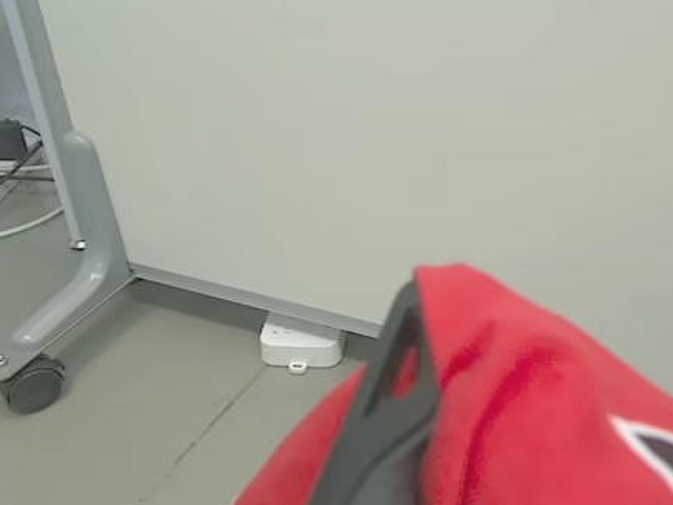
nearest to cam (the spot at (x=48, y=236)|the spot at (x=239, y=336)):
spot at (x=239, y=336)
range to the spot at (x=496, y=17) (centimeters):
55.6
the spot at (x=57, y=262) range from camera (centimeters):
108.6
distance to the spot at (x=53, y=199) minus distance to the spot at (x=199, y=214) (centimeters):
40.6
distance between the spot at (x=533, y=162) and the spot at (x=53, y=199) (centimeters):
86.2
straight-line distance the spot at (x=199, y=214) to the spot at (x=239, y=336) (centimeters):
17.4
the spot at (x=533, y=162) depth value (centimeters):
60.6
